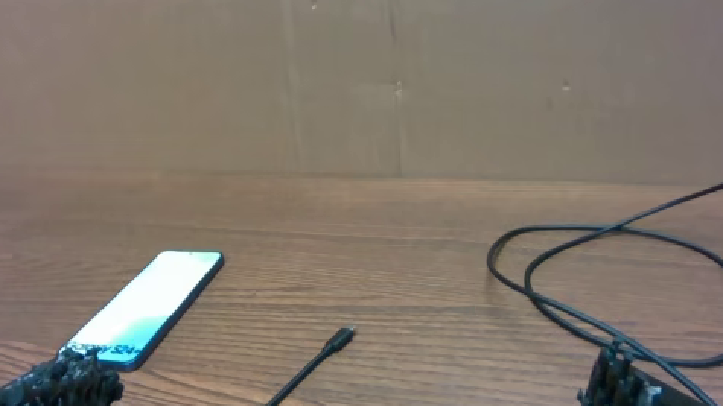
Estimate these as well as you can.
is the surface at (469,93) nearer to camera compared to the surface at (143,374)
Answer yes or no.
No.
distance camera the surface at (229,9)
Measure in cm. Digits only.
63.6
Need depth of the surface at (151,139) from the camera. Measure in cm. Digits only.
76.1
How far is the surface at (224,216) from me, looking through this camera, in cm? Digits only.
60.0
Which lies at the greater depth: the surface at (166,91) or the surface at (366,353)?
surface at (166,91)
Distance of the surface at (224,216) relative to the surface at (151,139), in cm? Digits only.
25.6
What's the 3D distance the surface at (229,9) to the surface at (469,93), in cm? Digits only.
32.8
